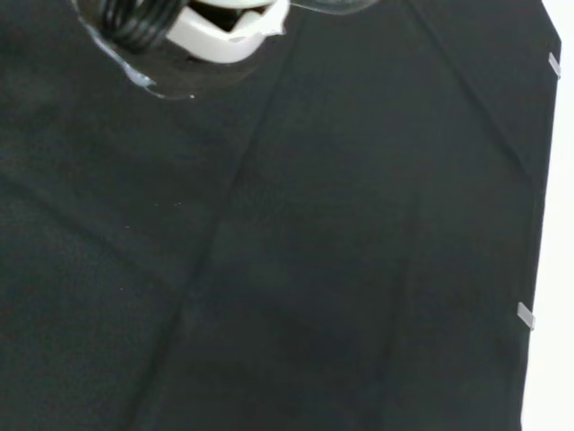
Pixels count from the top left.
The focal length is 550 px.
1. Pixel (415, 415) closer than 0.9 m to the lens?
yes
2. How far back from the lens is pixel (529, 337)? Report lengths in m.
approximately 0.699 m
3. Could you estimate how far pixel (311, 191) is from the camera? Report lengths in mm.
approximately 447 mm
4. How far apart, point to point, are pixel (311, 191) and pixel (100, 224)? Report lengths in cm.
approximately 18.4 cm
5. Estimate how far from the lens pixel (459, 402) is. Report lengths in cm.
approximately 56.5 cm
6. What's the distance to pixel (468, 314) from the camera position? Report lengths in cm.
approximately 60.4 cm
